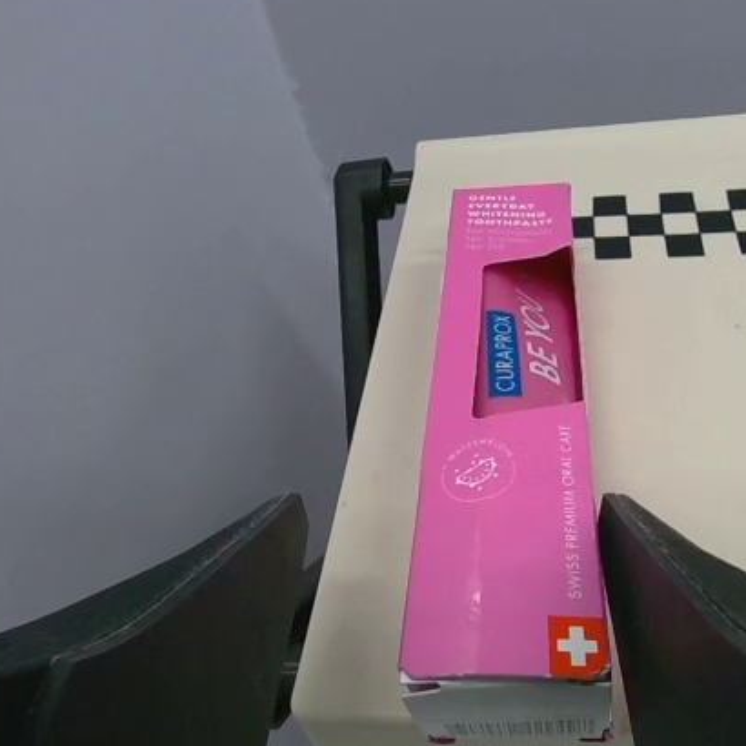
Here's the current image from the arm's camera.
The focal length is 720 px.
Query: From this vantage point, how far off is the pink toothpaste carton in millimeters? Number only.
Result: 120
Query: What would you say the width of the pink toothpaste carton is in millimeters? Number only.
Result: 34
